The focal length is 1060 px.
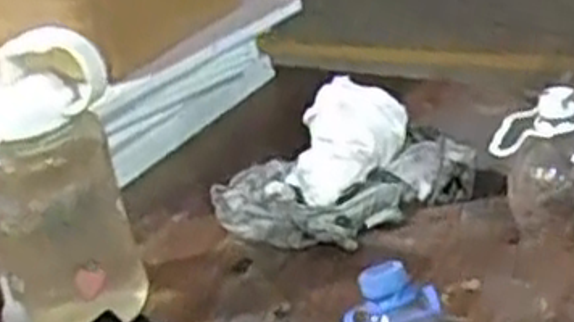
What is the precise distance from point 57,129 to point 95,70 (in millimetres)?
66

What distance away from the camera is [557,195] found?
854 millimetres

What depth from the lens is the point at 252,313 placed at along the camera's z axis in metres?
0.853

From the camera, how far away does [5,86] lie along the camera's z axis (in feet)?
2.616

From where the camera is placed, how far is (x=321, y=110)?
1.013m

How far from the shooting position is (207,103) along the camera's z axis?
3.861 feet

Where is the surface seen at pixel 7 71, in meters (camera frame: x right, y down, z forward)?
(-0.207, -0.066, 0.792)

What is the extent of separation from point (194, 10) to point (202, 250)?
307 mm

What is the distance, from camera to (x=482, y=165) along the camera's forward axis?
0.980 meters

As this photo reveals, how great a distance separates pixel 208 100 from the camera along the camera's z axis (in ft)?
3.857

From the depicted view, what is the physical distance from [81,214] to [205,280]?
0.441 ft

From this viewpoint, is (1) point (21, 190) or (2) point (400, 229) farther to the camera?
(2) point (400, 229)

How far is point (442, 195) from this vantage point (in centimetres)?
95.4

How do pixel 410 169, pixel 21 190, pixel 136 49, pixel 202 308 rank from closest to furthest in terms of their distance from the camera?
pixel 21 190 < pixel 202 308 < pixel 410 169 < pixel 136 49

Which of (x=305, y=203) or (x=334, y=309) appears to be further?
(x=305, y=203)

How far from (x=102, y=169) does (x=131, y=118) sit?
279 millimetres

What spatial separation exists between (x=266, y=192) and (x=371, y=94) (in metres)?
0.143

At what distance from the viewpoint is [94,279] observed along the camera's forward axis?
2.693 ft

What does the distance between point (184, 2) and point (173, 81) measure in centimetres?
10.0

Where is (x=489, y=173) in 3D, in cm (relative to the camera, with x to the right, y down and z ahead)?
(18.3, 1.1, 95.3)

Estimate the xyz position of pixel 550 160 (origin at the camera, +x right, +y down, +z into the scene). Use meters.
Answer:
(0.221, -0.001, 0.881)

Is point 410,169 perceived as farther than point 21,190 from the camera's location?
Yes

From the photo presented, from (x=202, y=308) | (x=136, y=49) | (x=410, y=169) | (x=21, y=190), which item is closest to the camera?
(x=21, y=190)
